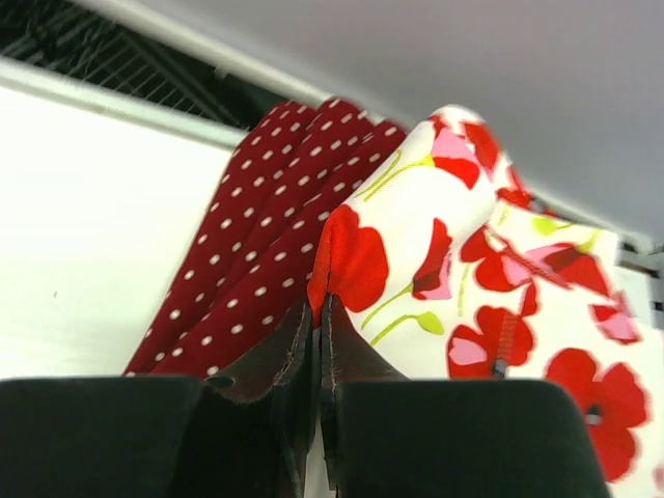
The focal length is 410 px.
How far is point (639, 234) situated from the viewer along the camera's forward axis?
35.4 centimetres

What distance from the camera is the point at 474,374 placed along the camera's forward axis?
0.17m

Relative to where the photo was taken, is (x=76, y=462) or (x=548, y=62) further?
(x=548, y=62)

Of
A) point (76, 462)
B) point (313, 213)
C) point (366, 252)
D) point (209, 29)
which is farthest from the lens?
point (209, 29)

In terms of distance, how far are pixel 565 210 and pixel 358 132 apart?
0.659ft

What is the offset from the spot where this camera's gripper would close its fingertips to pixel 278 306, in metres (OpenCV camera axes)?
(-0.017, 0.003, 0.017)

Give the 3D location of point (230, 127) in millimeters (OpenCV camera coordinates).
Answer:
(-58, -71, 232)

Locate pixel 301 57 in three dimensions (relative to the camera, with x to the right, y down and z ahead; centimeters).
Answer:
(-2.0, -11.6, 24.4)

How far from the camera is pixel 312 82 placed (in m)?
0.25

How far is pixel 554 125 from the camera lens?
10.25 inches

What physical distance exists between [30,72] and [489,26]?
226 millimetres

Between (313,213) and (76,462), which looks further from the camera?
(313,213)

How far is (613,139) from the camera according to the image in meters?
0.26

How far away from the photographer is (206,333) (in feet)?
0.52

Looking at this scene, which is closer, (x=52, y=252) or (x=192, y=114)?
(x=52, y=252)

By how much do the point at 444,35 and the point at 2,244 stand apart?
229mm

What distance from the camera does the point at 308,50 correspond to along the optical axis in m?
0.24

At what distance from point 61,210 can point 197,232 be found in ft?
0.19

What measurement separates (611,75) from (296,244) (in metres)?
0.19

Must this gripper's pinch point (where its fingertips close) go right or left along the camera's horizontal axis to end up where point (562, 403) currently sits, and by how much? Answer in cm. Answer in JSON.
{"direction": "right", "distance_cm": 2.4}

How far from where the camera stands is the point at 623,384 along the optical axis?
0.640 feet

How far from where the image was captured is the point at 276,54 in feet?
0.80

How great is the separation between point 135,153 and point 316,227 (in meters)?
0.10

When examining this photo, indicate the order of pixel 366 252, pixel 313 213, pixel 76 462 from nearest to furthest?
pixel 76 462 → pixel 366 252 → pixel 313 213

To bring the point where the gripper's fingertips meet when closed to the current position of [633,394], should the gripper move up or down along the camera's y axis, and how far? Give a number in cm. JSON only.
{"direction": "down", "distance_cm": 4.9}

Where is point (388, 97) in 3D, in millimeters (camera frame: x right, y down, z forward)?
(35, -100, 264)

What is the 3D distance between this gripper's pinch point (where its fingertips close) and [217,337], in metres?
0.04
